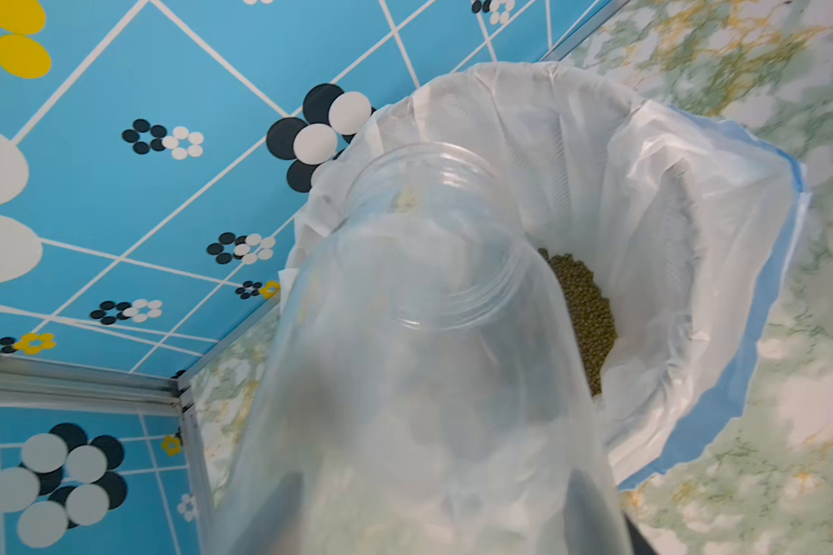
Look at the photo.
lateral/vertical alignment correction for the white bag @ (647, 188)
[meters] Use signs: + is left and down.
[-0.111, -0.021]

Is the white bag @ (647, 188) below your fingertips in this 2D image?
no

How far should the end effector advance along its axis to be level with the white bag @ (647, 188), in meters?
0.142

